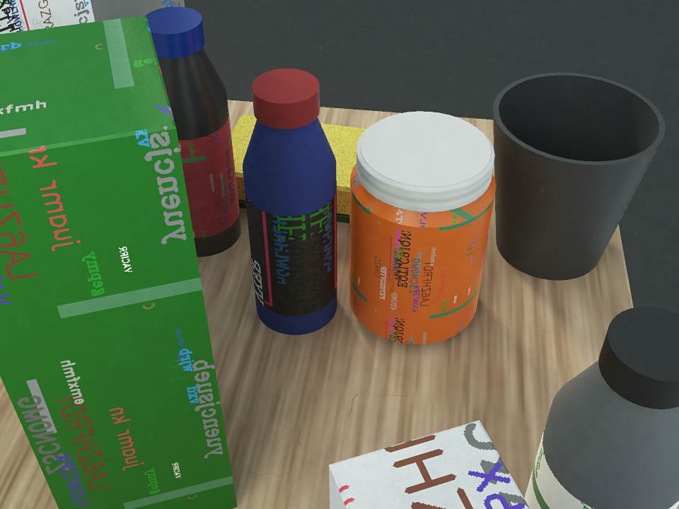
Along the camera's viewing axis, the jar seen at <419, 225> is 37 centimetres out.
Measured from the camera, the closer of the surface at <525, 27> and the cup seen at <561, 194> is the cup seen at <561, 194>.
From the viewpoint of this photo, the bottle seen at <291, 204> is 38 centimetres away.
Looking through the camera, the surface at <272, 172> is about 37 centimetres away.
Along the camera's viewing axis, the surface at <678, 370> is 24 centimetres out.
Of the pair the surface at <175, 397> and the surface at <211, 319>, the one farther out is the surface at <211, 319>.
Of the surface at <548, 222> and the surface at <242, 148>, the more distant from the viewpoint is the surface at <242, 148>.
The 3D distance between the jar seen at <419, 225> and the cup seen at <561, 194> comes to 9 centimetres.
